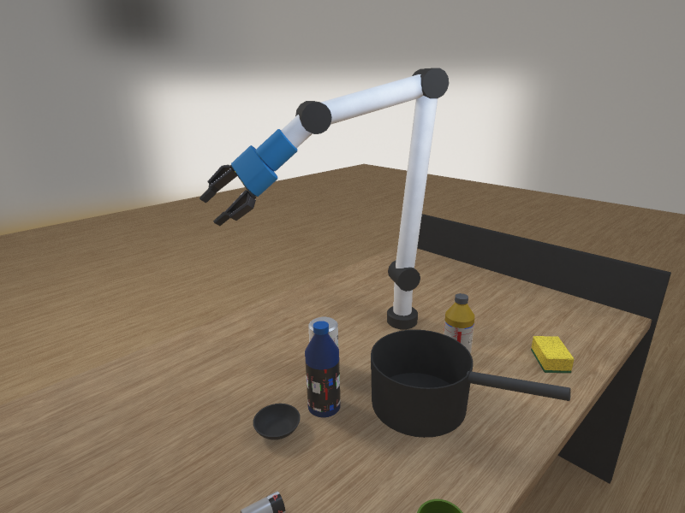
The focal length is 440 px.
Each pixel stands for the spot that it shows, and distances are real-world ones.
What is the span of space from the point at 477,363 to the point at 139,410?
75.1cm

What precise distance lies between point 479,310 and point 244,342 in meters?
0.666

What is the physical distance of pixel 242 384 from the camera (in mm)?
979

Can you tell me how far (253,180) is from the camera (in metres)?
0.915

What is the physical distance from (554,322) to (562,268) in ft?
0.746

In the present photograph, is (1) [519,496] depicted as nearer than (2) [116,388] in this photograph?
Yes

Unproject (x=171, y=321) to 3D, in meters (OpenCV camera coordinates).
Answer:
(-0.959, 0.363, 2.459)

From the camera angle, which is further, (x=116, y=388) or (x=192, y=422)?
(x=116, y=388)

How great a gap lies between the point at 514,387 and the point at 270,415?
1.524 ft

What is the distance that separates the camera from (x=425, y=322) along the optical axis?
1.212 m

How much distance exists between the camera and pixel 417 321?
1.200 meters

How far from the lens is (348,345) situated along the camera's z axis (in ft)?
3.654

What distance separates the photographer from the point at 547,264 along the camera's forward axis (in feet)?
4.519

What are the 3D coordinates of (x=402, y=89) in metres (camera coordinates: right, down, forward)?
(0.132, -0.365, 0.955)

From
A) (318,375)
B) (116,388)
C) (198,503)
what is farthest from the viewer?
(116,388)

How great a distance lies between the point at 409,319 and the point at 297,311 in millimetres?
332

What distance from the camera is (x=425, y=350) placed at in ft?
3.193

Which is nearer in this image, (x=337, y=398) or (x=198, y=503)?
(x=198, y=503)

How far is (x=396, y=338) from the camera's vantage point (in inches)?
37.72

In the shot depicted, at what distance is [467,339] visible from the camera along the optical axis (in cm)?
101.6

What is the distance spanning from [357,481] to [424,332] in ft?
1.132

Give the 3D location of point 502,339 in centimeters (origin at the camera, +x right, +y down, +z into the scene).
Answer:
(41.2, 21.3, 113.0)

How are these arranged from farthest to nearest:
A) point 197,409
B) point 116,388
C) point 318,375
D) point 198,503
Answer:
point 116,388
point 197,409
point 318,375
point 198,503
